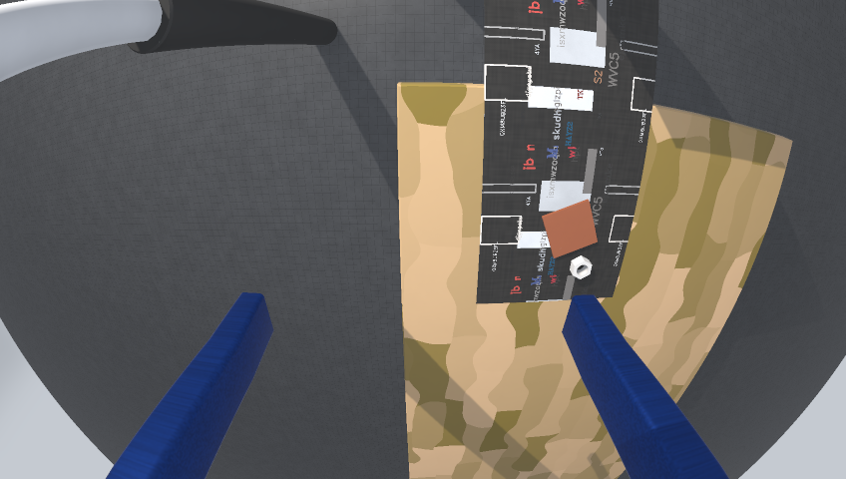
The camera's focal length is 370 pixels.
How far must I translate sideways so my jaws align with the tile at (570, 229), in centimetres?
My estimate is 18.9 centimetres to the right.

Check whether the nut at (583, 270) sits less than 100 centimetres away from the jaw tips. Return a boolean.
true

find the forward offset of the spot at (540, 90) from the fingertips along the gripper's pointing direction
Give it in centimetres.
Still 29.9 centimetres.

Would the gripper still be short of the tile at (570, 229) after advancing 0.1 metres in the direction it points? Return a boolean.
true

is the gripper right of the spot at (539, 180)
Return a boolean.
false

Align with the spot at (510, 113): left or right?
My answer: right.

